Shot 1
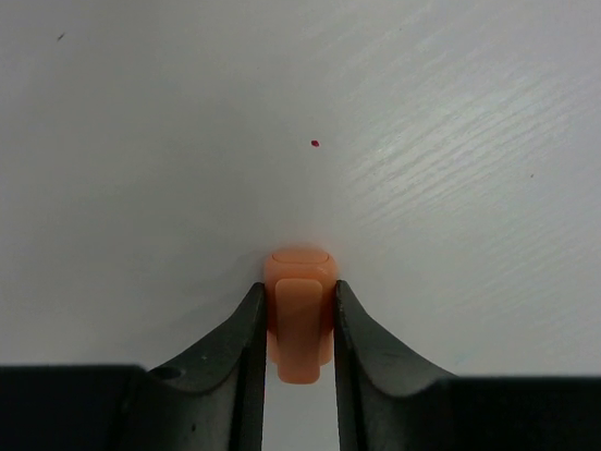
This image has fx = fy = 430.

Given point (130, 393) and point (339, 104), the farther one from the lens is point (339, 104).
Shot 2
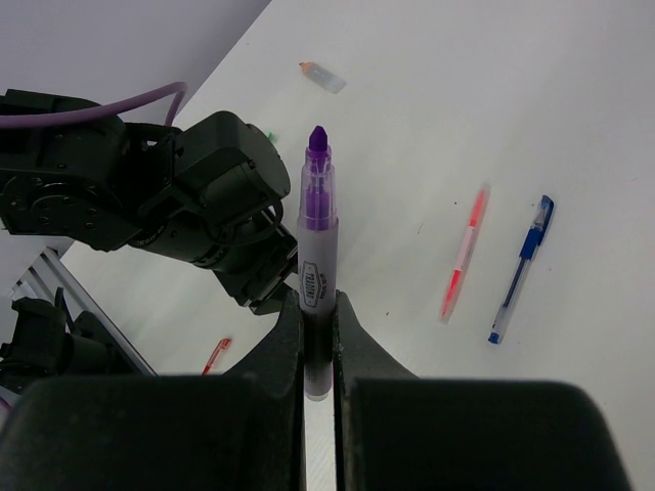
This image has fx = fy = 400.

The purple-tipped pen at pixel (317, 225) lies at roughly 101 mm from the camera.
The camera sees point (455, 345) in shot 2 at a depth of 358 mm.
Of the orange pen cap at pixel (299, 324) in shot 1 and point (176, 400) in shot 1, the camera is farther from the orange pen cap at pixel (299, 324) in shot 1.
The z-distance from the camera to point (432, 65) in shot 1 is 126 mm.
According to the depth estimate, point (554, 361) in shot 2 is 322 mm from the camera.
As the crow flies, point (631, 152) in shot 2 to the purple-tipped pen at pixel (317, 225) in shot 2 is 402 mm.
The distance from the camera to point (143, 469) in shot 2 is 30 mm.
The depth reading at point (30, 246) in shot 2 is 687 mm.
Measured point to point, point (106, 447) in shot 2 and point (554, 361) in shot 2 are 363 mm apart.
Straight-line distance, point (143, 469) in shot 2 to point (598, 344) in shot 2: 372 mm.
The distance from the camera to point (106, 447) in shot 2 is 31 mm.
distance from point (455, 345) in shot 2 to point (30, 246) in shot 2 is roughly 716 mm
